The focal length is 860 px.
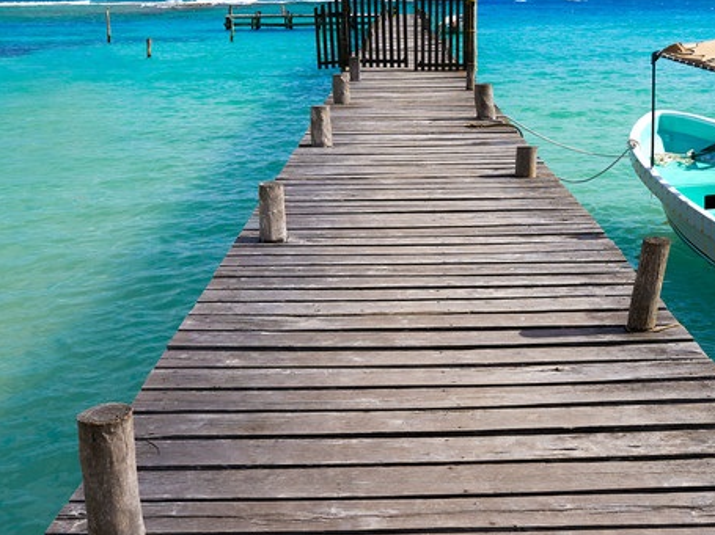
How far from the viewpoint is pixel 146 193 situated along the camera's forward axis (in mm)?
16138

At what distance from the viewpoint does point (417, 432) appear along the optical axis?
505 centimetres

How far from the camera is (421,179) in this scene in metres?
11.1

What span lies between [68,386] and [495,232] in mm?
4375

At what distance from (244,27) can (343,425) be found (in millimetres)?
65801

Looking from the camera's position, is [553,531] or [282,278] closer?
[553,531]

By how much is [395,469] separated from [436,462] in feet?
0.75

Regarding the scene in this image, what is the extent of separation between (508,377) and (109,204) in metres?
11.2

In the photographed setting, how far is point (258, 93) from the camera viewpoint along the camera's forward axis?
30.2 meters

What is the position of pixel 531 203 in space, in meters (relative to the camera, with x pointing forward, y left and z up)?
(9.83, -2.05, 0.75)

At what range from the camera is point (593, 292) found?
7.04 metres

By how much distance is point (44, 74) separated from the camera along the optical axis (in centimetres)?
3907

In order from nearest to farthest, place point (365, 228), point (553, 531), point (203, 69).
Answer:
point (553, 531), point (365, 228), point (203, 69)

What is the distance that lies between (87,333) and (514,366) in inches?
223

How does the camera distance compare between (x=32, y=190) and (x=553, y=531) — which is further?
(x=32, y=190)

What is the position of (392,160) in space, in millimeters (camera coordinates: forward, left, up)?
(12170, -505, 1526)

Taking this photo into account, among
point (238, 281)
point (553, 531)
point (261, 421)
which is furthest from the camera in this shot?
point (238, 281)

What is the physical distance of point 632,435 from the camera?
4827 mm

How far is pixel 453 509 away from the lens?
4.31 m

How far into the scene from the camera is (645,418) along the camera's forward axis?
196 inches

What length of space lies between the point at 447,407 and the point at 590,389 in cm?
93

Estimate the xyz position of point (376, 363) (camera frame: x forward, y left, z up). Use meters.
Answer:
(5.97, -0.14, -0.65)

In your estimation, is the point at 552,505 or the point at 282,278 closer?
the point at 552,505
